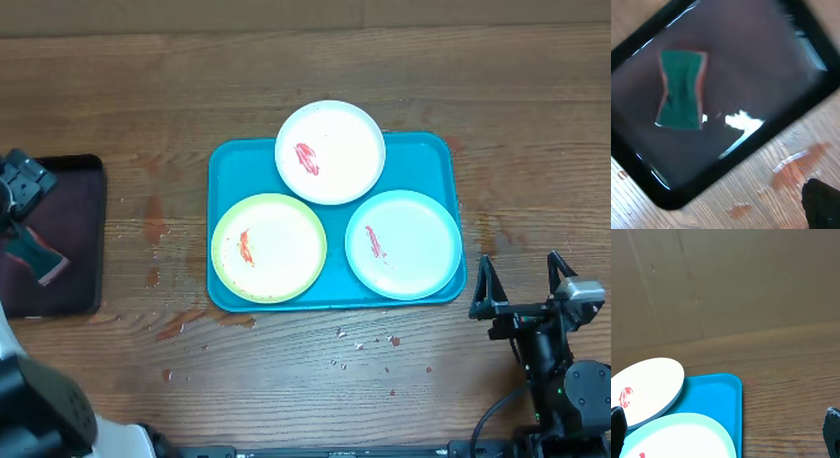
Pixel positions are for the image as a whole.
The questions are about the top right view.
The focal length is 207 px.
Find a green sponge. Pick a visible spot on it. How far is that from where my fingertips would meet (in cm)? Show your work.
Where the fingertips would meet: at (701, 188), depth ≈ 9.5 cm
Green sponge: at (682, 89), depth ≈ 23.2 cm
Forward = object depth - fingertip depth = 23.2 - 9.5 = 13.7 cm
Right of the fingertips ≈ -2.3 cm
Down from the fingertips ≈ -6.3 cm
Distance = √(forward² + right² + down²) = √(13.7² + (-2.3)² + (-6.3)²) = 15.3 cm
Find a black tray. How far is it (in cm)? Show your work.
Location: (767, 63)
Edge pixels: (655, 14), (757, 148)
Apparent span = √((757 - 655)² + (148 - 14)²) = 168 px
Actual span ≈ 20.3 cm
Depth = focal length × actual span / apparent span = 207 × 20.3 / 168 = 25.0 cm
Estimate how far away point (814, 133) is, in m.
0.277
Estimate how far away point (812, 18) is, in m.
0.218
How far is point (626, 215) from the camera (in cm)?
28.8
